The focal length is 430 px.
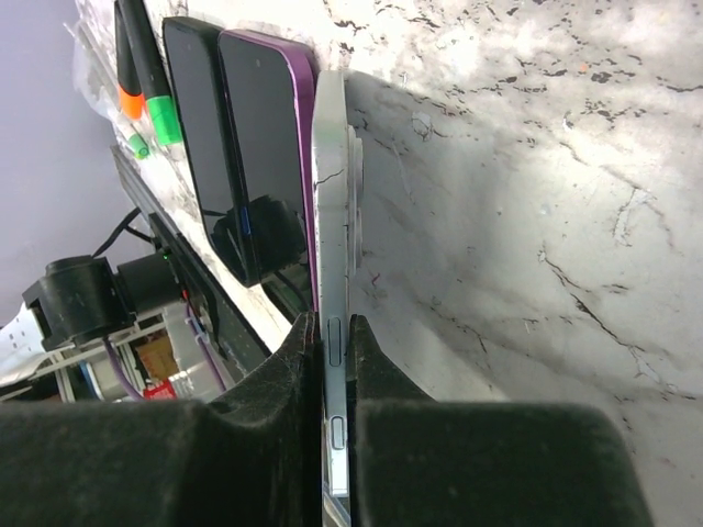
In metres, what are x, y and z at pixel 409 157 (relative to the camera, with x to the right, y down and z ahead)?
(0.016, -0.033, 0.129)

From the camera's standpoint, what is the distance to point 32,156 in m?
0.60

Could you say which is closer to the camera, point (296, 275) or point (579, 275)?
point (579, 275)

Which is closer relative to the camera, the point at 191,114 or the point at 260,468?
the point at 260,468

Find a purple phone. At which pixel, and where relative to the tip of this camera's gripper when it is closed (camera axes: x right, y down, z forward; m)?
[265,165], offset (-0.034, -0.065, 0.044)

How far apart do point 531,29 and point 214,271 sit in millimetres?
351

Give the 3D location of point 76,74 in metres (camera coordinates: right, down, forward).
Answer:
(-0.324, -0.224, 0.495)

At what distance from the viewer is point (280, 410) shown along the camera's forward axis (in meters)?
0.07

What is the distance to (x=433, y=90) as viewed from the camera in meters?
0.11

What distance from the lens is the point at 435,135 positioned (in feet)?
0.39

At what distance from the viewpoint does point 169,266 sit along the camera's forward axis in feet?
1.57

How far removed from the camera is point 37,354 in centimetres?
47.3

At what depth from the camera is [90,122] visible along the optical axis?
61.9 cm

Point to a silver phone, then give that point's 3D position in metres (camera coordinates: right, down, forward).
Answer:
[332, 220], at (-0.005, -0.010, 0.094)

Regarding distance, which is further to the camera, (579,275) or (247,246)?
(247,246)

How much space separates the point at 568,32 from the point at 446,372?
0.11 meters

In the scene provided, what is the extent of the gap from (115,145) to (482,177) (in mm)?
692

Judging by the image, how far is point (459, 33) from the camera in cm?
10.0

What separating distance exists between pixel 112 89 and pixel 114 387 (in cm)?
244.7
